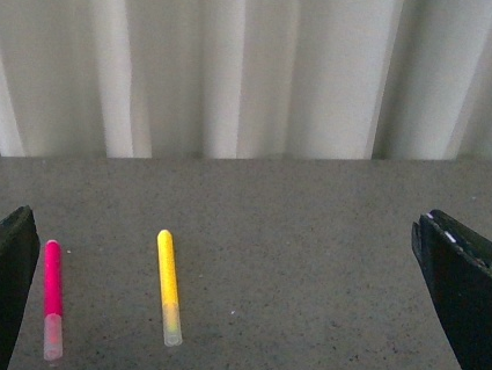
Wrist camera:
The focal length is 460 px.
Compute the x-y correction (gripper frame, no approach) needed to point the gripper at the yellow marker seen at [169, 287]. I need it in inches. Answer in JSON. Count right and down as positive. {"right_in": -0.8, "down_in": 11.5}
State the up/down offset of the pink pen seen at [53, 253] from the gripper's pointing line in the gripper's frame. I need it in inches. Answer in JSON. Positive means down. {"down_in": 11.6}
Please say if the pink pen seen at [53, 253] is on the left or right of the tool. Answer in JSON. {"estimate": "left"}
